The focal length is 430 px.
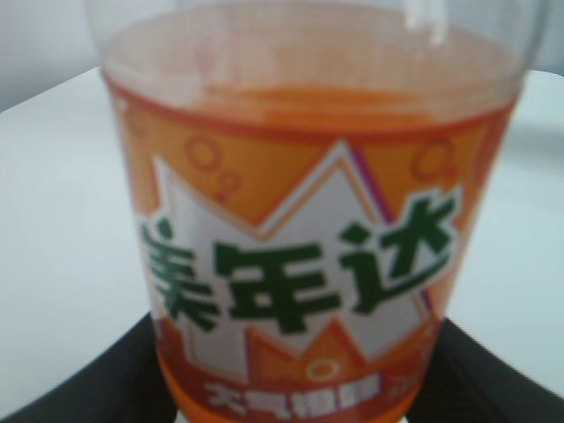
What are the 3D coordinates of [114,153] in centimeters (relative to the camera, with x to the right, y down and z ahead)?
(-12.3, -3.2, 32.0)

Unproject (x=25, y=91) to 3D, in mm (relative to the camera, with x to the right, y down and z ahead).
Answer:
(-261, -108, 446)

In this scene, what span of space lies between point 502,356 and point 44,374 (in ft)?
0.635

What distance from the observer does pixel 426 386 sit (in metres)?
0.095

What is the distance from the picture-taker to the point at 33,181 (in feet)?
0.954

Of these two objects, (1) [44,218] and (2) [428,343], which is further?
(1) [44,218]

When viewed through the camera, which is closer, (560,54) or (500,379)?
(500,379)

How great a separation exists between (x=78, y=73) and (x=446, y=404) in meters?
0.490

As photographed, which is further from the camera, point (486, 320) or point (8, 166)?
point (8, 166)

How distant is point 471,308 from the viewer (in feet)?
0.687

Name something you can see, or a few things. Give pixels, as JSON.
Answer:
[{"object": "label", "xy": [300, 264]}]

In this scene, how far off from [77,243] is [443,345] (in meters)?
0.213

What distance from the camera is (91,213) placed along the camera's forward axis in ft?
0.868

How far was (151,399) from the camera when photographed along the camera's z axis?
0.088 metres

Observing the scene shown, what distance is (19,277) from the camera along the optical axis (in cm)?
22.4

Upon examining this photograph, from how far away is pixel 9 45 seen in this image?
1.381 ft

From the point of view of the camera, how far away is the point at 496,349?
192mm

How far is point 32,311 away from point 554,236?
0.280 meters
